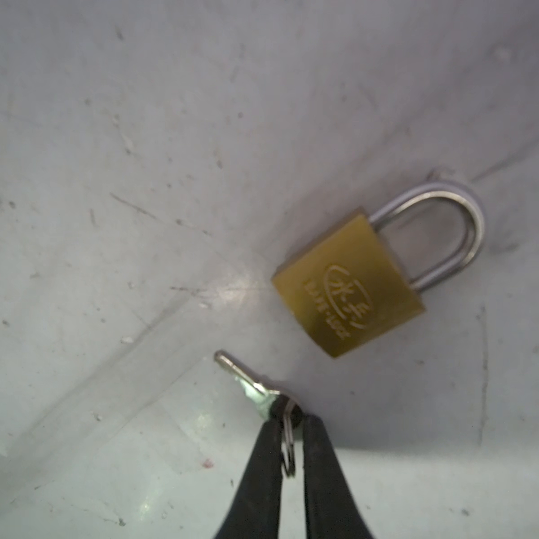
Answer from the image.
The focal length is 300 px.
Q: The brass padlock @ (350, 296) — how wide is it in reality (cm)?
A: 2.4 cm
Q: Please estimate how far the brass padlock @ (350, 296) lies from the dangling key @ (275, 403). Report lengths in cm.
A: 4.9 cm
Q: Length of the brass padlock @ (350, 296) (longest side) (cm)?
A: 4.3 cm
